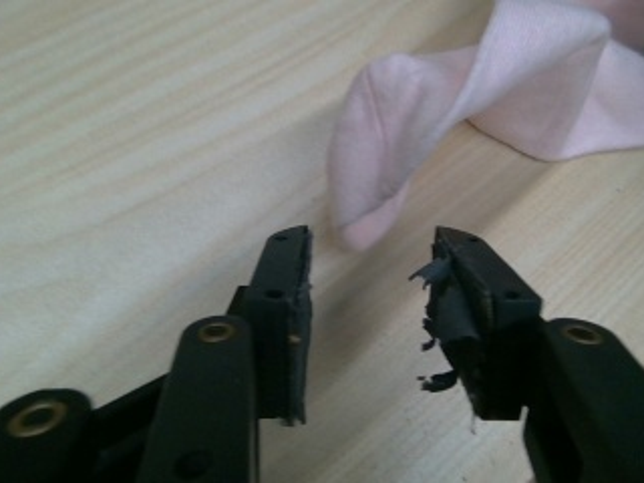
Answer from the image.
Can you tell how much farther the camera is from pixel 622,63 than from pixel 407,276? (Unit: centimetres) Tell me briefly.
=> About 4 cm.
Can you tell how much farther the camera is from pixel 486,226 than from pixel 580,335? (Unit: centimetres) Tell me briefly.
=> About 7 cm.
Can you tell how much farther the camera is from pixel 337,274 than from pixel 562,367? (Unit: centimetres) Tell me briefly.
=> About 7 cm.
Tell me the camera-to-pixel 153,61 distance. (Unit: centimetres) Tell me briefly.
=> 15 cm, roughly.
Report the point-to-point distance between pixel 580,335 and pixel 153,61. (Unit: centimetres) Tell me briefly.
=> 15 cm or so.
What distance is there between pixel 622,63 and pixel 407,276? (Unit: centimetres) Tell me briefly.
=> My estimate is 13 cm.
